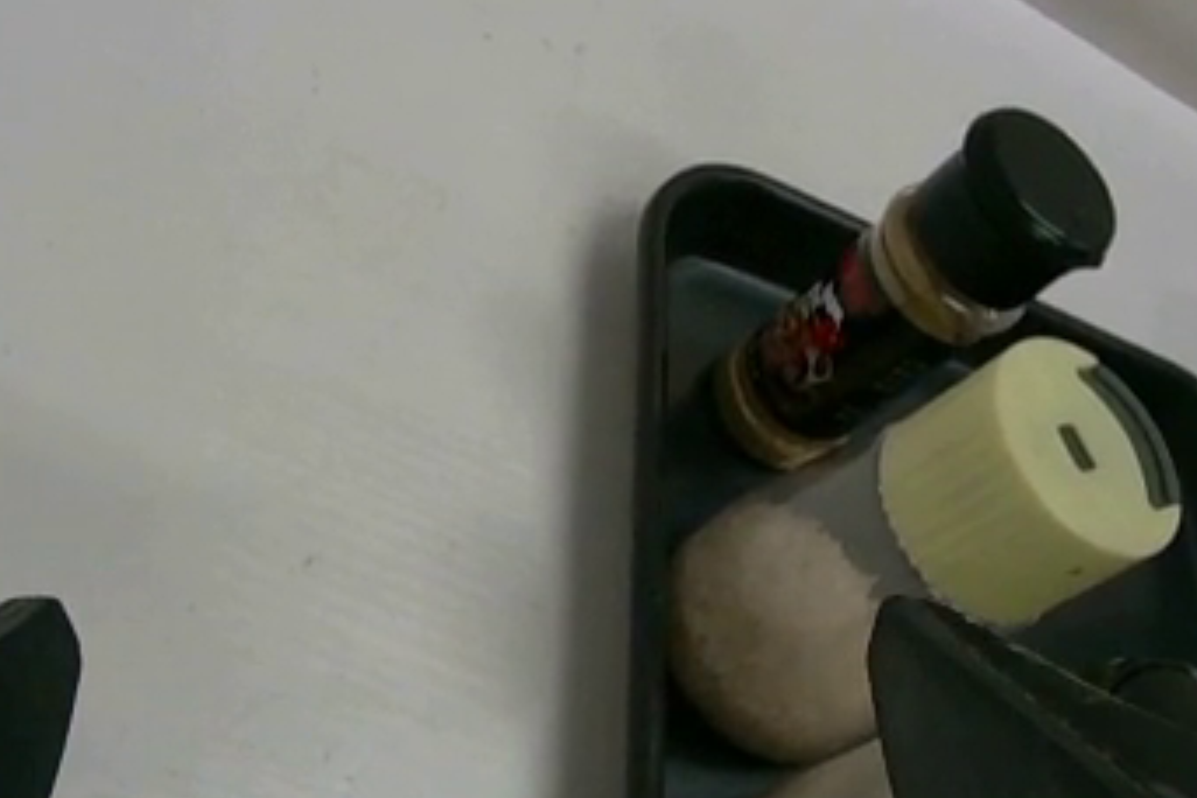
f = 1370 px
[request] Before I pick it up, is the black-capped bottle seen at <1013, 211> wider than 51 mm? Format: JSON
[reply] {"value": false}
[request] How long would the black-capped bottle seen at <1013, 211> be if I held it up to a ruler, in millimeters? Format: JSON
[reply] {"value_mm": 108}
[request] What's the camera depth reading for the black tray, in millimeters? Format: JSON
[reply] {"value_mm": 388}
